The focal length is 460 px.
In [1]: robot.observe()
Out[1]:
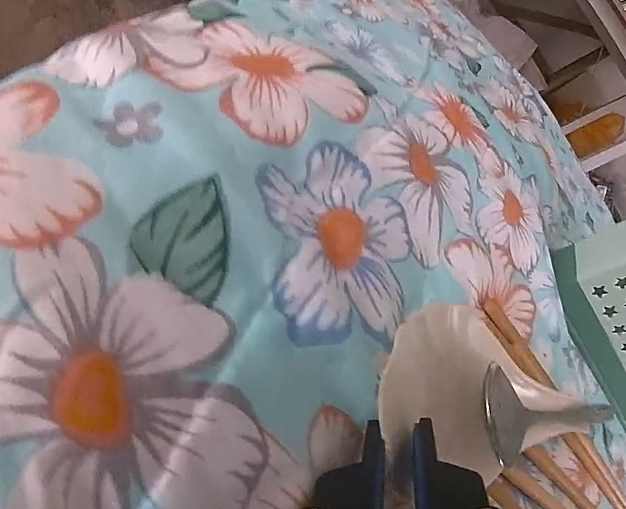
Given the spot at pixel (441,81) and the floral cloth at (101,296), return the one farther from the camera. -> the spot at pixel (441,81)
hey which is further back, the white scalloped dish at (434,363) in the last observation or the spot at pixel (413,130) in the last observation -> the spot at pixel (413,130) in the last observation
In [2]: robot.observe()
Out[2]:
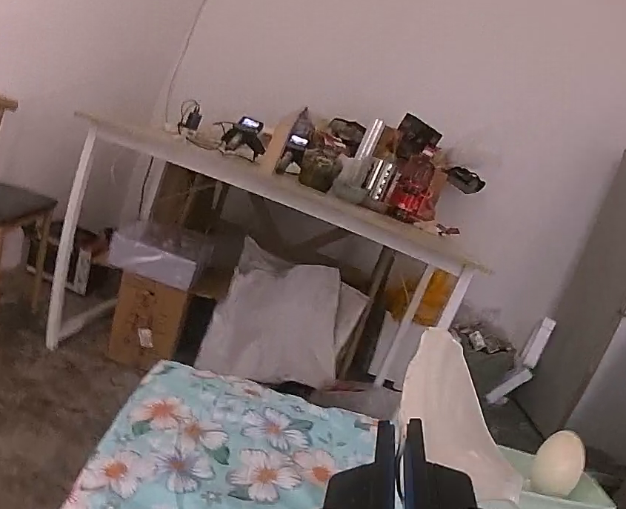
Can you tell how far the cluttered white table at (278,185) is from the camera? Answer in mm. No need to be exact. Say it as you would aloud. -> one thousand one hundred twenty-four millimetres
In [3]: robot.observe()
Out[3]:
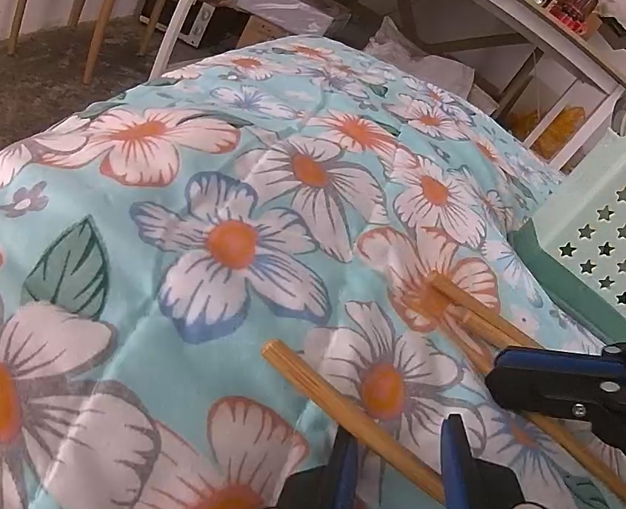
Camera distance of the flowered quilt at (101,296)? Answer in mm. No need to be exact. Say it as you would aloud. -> one hundred eight millimetres
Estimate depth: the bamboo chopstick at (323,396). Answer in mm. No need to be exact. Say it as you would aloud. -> one hundred fifteen millimetres
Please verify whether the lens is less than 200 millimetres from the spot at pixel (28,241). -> yes
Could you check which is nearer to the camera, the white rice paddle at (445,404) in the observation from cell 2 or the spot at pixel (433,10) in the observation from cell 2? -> the white rice paddle at (445,404) in the observation from cell 2
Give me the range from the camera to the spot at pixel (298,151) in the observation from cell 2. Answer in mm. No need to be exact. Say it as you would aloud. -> one thousand five hundred forty-nine millimetres
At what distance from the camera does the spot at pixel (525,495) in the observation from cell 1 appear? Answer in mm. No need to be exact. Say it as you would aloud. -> one hundred fifty-two millimetres
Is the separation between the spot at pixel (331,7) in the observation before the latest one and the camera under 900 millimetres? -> no
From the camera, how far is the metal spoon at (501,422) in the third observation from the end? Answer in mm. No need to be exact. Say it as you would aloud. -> one hundred forty-one millimetres
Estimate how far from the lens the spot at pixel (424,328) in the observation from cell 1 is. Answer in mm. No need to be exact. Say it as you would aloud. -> one hundred thirty-six millimetres
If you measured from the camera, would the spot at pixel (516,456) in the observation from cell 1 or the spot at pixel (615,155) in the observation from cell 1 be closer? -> the spot at pixel (516,456) in the observation from cell 1
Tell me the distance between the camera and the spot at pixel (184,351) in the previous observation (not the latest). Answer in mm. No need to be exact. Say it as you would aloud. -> one thousand five hundred sixty-one millimetres
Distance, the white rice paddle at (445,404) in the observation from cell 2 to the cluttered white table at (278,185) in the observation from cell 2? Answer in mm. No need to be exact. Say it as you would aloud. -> one thousand twenty-four millimetres
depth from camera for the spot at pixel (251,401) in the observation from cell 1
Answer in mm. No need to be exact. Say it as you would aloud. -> ninety-seven millimetres
